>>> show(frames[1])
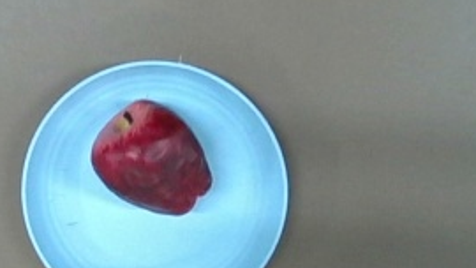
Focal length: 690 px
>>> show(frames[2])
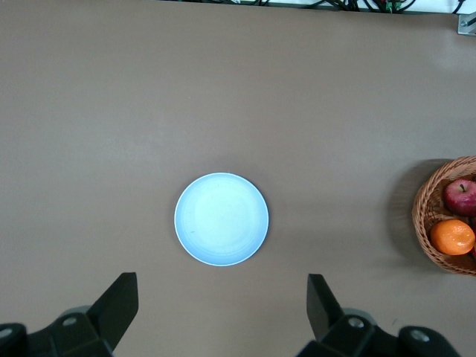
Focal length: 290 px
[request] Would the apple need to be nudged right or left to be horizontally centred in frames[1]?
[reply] Right
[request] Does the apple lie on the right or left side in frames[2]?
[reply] Right
